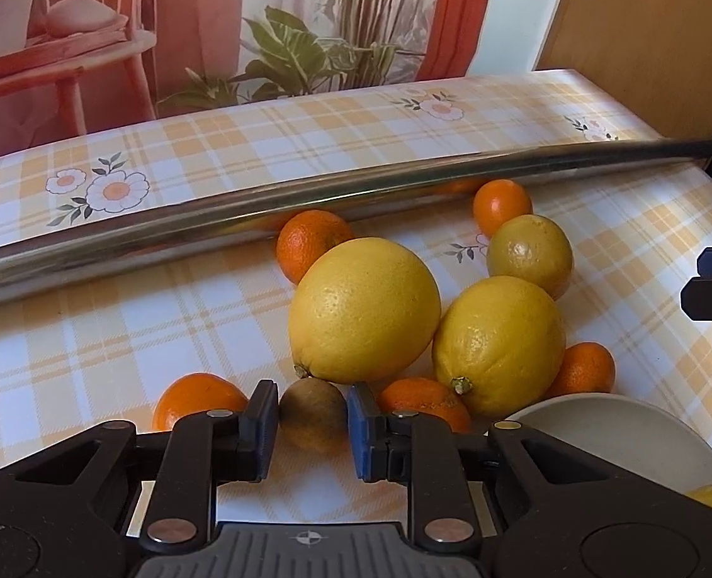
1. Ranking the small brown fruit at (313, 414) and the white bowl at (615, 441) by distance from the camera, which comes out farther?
When the small brown fruit at (313, 414) and the white bowl at (615, 441) are compared by camera distance, the farther is the white bowl.
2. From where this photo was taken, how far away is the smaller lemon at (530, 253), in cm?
In this image, the depth of the smaller lemon at (530, 253) is roughly 21.8 cm.
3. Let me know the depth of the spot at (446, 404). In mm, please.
From the lens, the spot at (446, 404) is about 160 mm away.
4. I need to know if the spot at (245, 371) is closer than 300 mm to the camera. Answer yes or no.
Yes.
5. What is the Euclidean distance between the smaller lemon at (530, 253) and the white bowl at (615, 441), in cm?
The smaller lemon at (530, 253) and the white bowl at (615, 441) are 9.8 cm apart.
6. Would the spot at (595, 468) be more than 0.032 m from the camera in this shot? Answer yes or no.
Yes.
